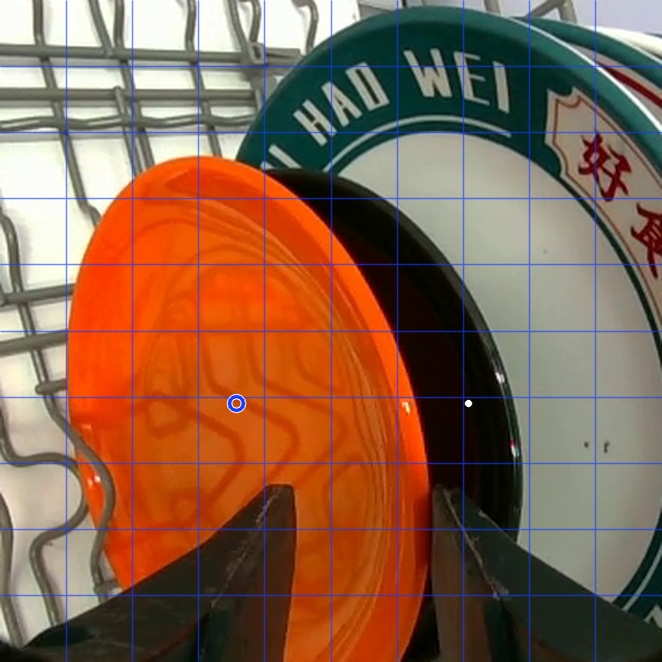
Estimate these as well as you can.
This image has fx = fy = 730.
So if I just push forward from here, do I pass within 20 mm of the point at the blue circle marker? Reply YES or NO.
NO
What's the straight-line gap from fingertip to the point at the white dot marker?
35 mm
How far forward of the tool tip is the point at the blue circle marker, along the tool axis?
51 mm
